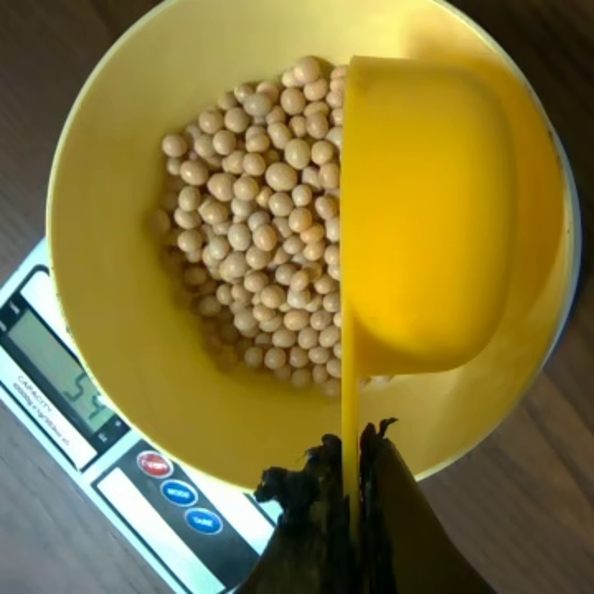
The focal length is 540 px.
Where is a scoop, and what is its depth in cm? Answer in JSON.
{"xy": [429, 167], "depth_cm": 8.4}
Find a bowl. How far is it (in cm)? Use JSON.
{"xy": [228, 419], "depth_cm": 14.6}
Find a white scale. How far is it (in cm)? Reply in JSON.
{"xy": [195, 525], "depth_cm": 20.6}
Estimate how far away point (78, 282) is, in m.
0.13
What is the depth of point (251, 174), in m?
0.15
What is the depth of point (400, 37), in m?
0.12
